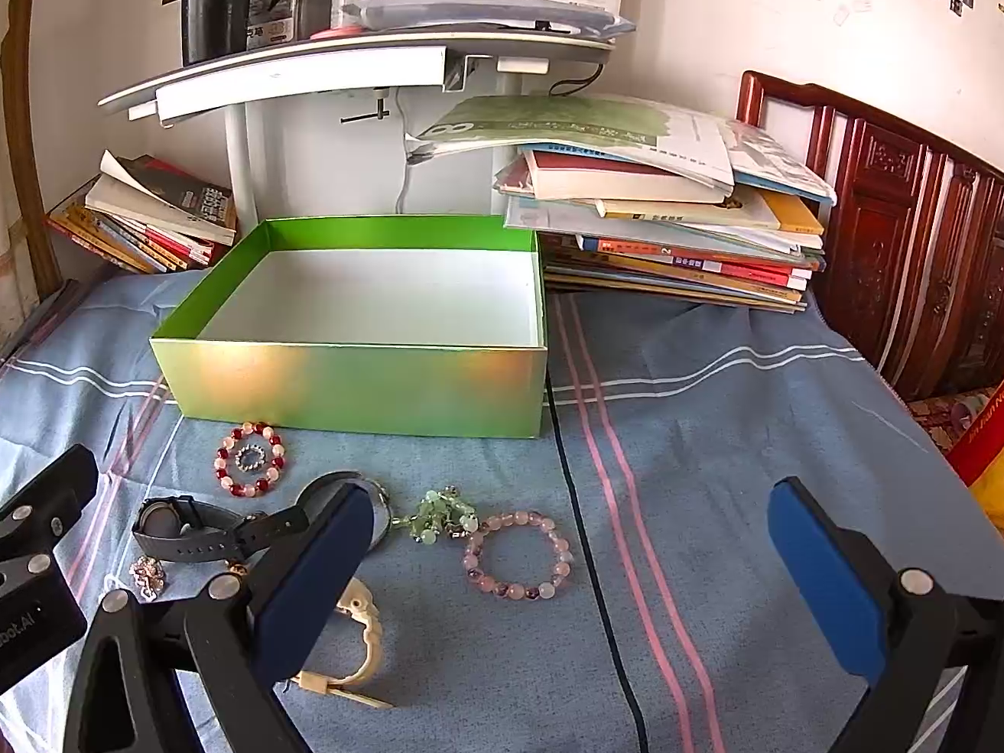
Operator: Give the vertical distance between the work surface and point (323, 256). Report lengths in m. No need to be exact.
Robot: Its height is 0.03 meters.
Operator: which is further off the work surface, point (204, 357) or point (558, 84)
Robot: It's point (558, 84).
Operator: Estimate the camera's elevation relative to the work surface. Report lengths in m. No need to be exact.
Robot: It's 0.22 meters up.
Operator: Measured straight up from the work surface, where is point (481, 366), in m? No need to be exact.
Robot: Its height is 0.06 meters.
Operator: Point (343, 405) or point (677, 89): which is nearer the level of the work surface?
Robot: Point (343, 405) is lower.
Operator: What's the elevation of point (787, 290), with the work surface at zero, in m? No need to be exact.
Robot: It's 0.03 meters up.
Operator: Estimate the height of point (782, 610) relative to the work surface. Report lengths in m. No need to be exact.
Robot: It's 0.00 meters up.
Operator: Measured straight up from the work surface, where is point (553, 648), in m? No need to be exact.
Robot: Its height is 0.00 meters.
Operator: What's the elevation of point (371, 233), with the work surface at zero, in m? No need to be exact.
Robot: Its height is 0.05 meters.
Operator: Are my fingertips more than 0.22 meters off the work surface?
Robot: Nope.
